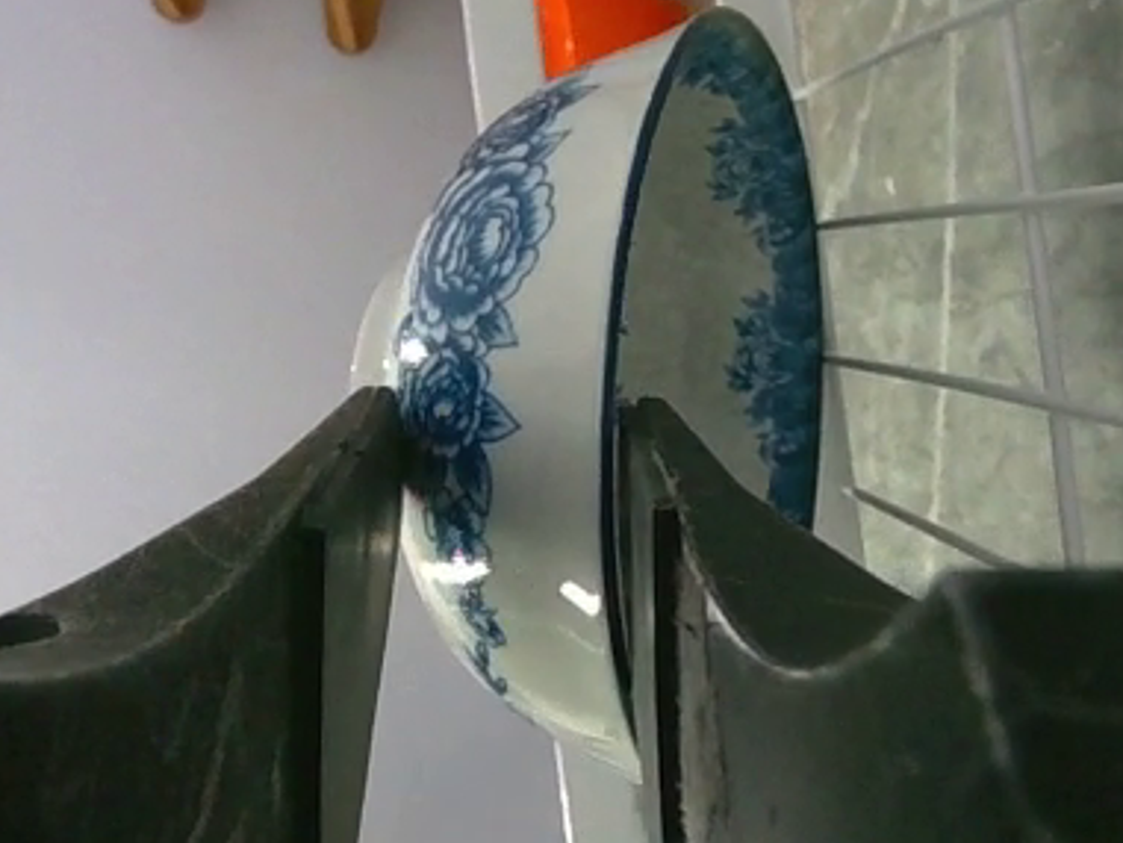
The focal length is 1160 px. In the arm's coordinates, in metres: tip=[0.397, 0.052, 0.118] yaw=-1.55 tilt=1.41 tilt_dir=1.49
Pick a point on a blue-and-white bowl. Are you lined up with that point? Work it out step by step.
Blue-and-white bowl: pixel (614, 252)
Spot straight below the gripper: (531, 411)
Gap right in the picture ≈ -0.006 m (measured parallel to the ground, though from here the point appears right of the landing spot)
Gap up in the picture ≈ 0.021 m
Picture right, in the arm's axes = (cos(yaw), sin(yaw)) = (cos(-1.55), sin(-1.55)) = (0.021, -1.000)
Picture up, in the arm's axes = (-sin(yaw), cos(yaw)) = (1.000, 0.021)
Move = gap right · picture right + gap up · picture up = -0.006 · (0.021, -1.000) + 0.021 · (1.000, 0.021) = (0.021, 0.006) m
Goal = tip + move = (0.397, 0.052) + (0.021, 0.006) = (0.418, 0.058) m
Length of the move = √(0.021² + 0.006²) = 0.022 m
Lined up (within 0.02 m)? 0.022 ≥ 0.02, so no
